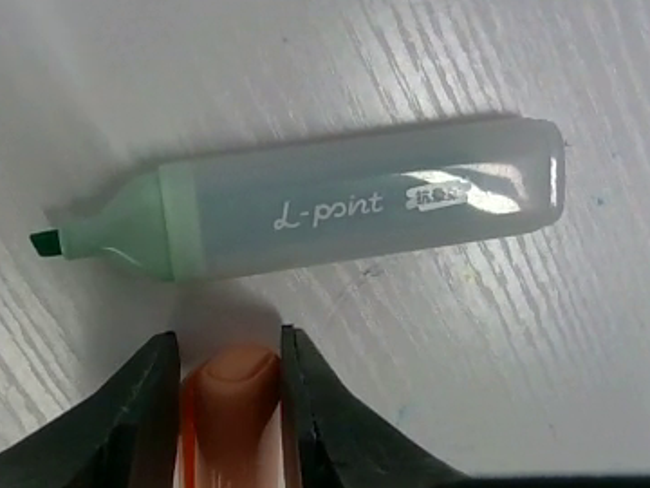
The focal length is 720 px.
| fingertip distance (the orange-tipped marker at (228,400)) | 1.8 centimetres |
